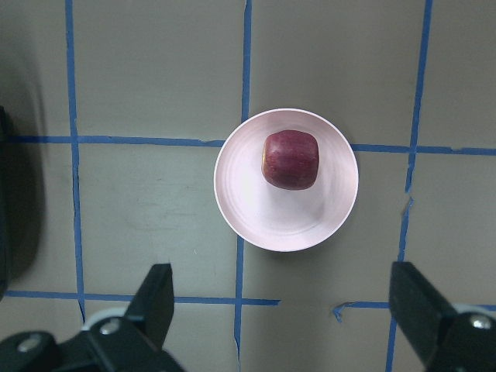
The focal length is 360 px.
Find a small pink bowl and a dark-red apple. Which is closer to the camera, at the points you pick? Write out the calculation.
Small pink bowl: at (280, 220), depth ≈ 52.2 cm
Dark-red apple: at (290, 156), depth ≈ 43.2 cm
Comparison: 43.2 < 52.2
Closer: dark-red apple
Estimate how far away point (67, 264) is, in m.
0.54
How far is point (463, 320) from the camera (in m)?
0.10
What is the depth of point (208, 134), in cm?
50.9
